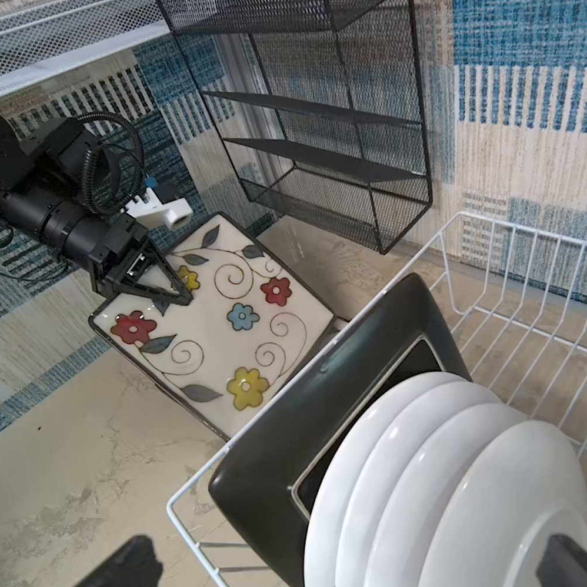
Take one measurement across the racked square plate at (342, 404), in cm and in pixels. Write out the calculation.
True size ≈ 19.7 cm
Edges: (249, 546), (434, 299)
Size in the image = √((434 - 249)² + (546 - 299)²) = 309 px
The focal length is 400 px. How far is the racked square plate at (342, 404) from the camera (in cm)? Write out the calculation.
Distance from the camera = focal length × true size / size in the image = 400 × 19.7 / 309 = 25.5 cm
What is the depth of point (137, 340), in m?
0.464
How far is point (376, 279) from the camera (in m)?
0.639
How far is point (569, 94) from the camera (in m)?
0.419
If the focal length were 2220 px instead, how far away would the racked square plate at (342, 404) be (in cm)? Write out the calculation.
Distance from the camera = focal length × true size / size in the image = 2220 × 19.7 / 309 = 141.5 cm
